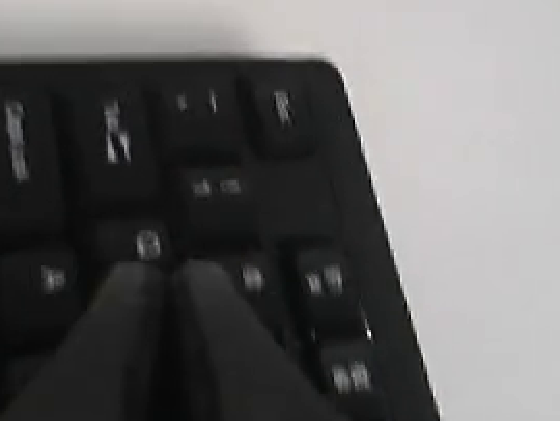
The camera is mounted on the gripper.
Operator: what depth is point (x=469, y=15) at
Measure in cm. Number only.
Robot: 27.7
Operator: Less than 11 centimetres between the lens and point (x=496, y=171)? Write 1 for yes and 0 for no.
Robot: 0
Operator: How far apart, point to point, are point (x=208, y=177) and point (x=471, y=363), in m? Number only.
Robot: 0.082
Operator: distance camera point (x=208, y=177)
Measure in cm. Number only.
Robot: 19.6
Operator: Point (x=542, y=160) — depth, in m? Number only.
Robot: 0.273
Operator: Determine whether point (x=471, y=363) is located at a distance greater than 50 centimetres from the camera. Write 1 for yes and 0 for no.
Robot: 0
